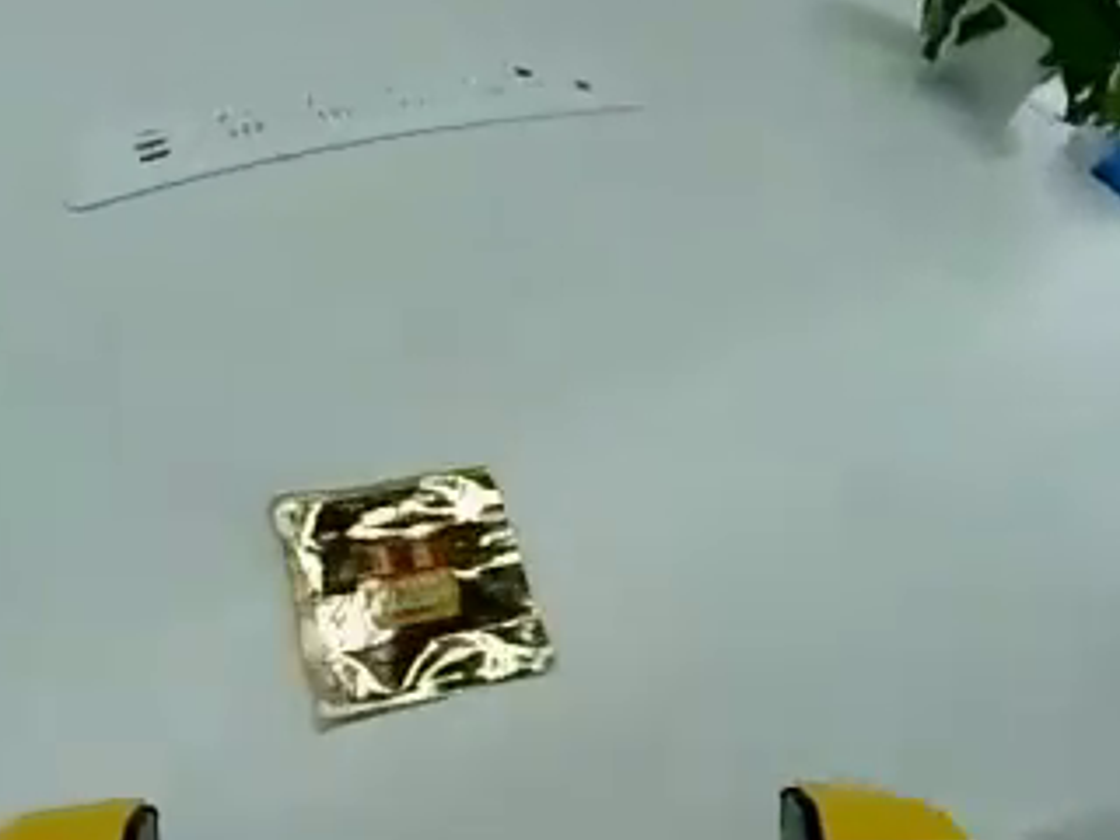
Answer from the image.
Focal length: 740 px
Operator: Edge to edge, how wide is the gold wrapper seen at 414,593?
a) 6.2 centimeters b) 3.4 centimeters
Robot: a
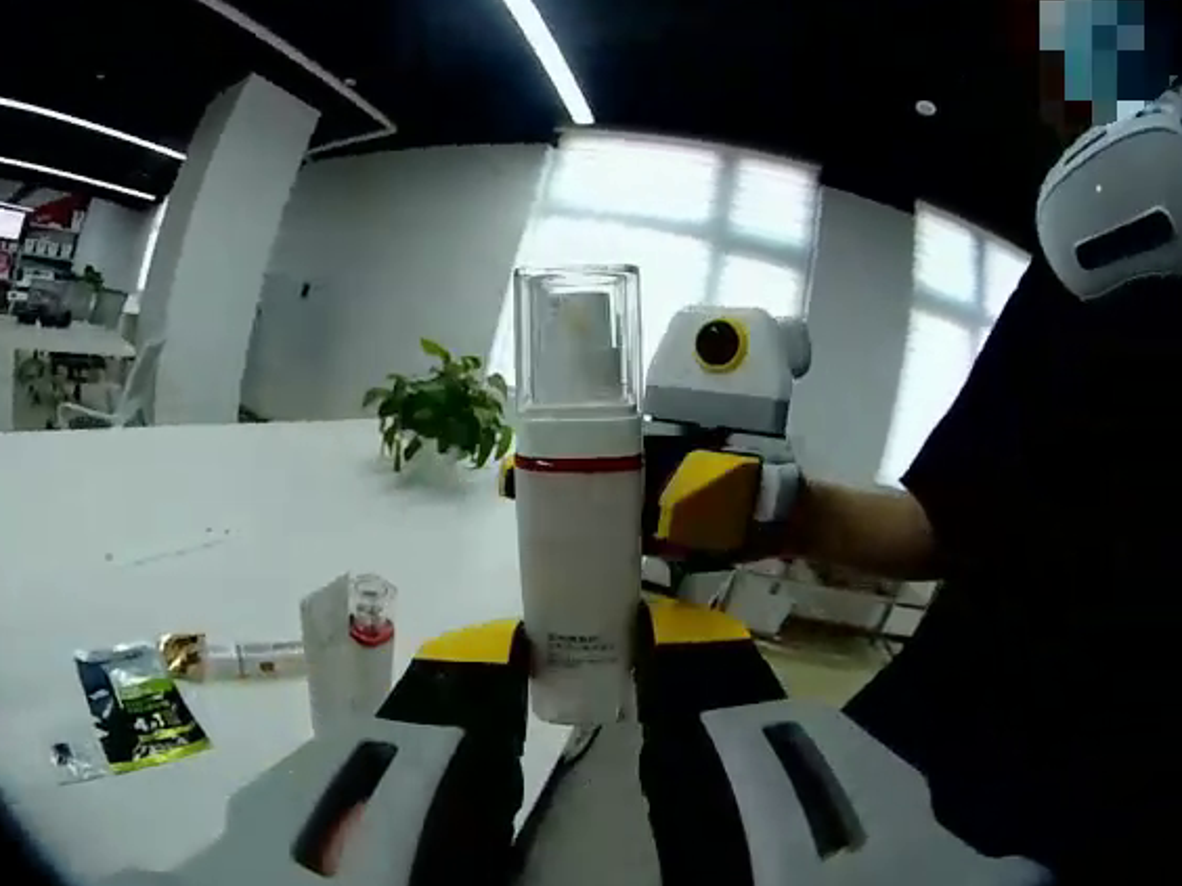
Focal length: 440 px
Operator: Edge to edge, how wide is the white bottle seen at 579,327?
a) 1.3 centimeters b) 2.8 centimeters c) 0.6 centimeters d) 5.7 centimeters
Robot: b
